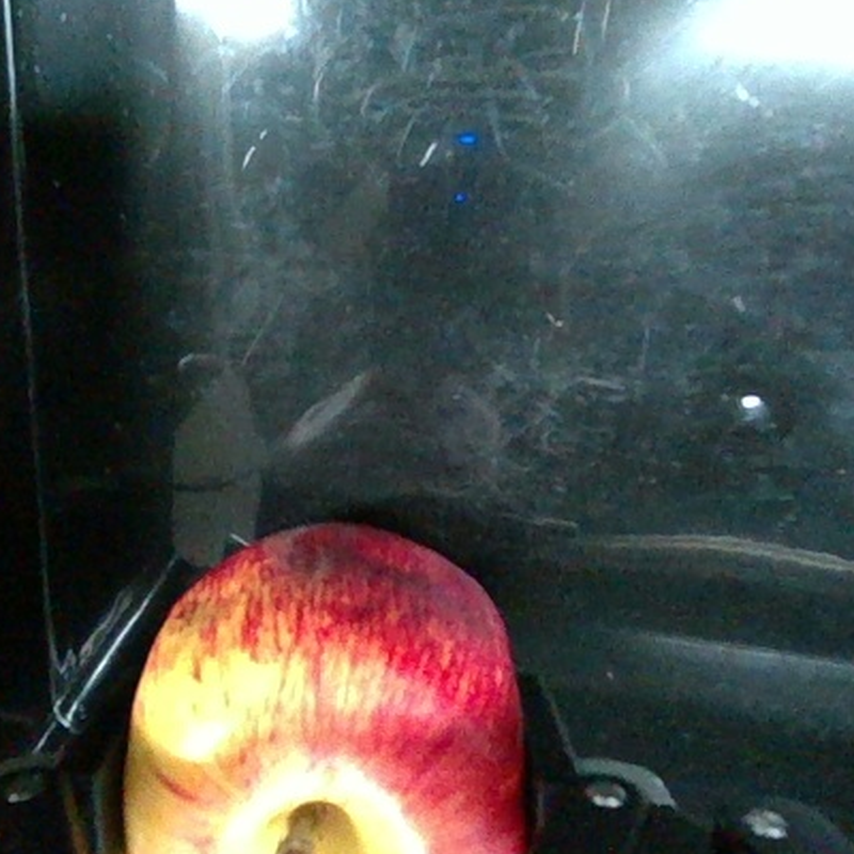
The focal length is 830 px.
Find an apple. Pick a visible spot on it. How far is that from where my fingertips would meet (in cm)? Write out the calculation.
Where the fingertips would meet: at (335, 736), depth ≈ 16.4 cm
Apple: at (327, 735), depth ≈ 11.7 cm
Forward = object depth − fingertip depth = 11.7 − 16.4 = -4.7 cm
Right of the fingertips ≈ 0.2 cm
Down from the fingertips ≈ -1.8 cm
Straight-line distance = √(forward² + right² + down²) = √((-4.7)² + 0.2² + (-1.8)²) = 5.0 cm
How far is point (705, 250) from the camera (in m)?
0.154
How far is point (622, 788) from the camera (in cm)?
11.2
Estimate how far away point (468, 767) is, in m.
0.120
